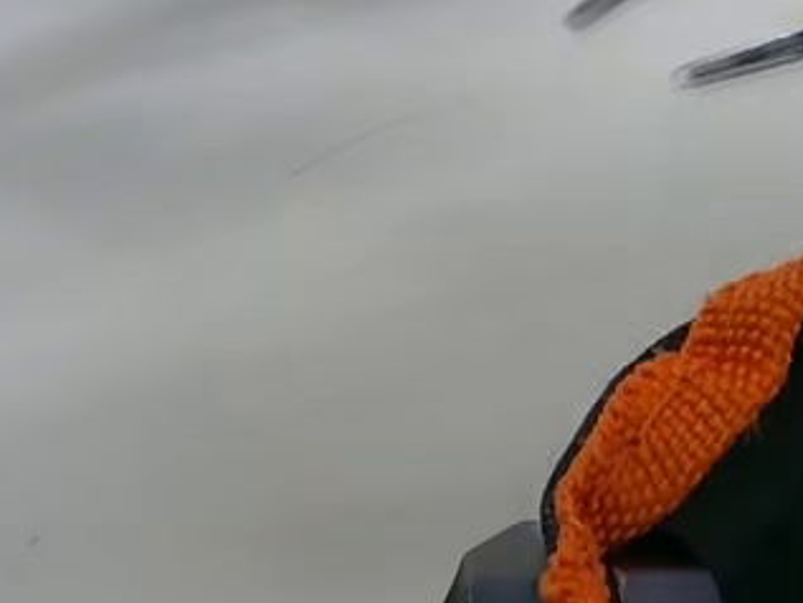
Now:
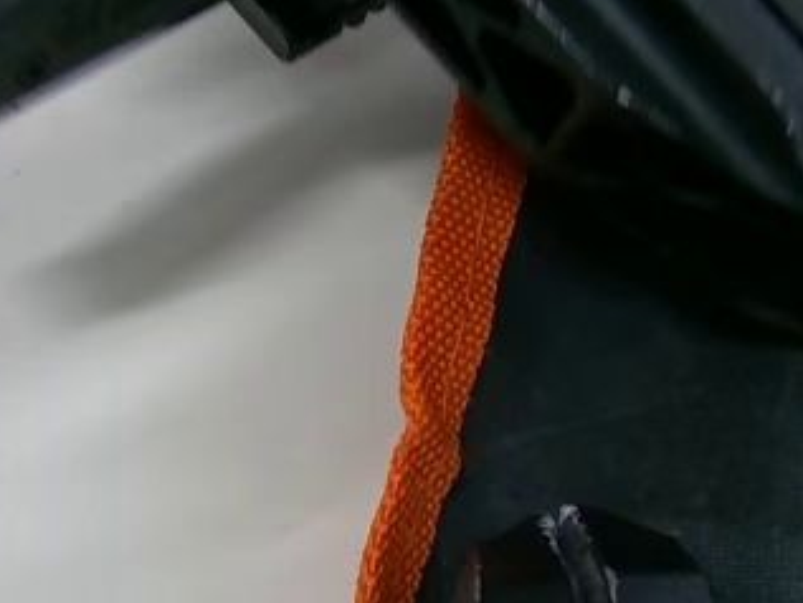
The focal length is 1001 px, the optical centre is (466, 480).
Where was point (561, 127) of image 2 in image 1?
moved
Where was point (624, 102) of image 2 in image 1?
moved
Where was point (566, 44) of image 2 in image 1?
moved
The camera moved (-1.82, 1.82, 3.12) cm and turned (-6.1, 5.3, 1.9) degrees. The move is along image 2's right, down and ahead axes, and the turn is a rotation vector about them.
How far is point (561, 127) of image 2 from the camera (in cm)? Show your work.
Same point in image 1: it moved, so can't triangulate
Depth by eye ≈ 10.1 cm
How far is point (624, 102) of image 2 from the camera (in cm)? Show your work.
Same point in image 1: it moved, so can't triangulate
Depth by eye ≈ 9.0 cm
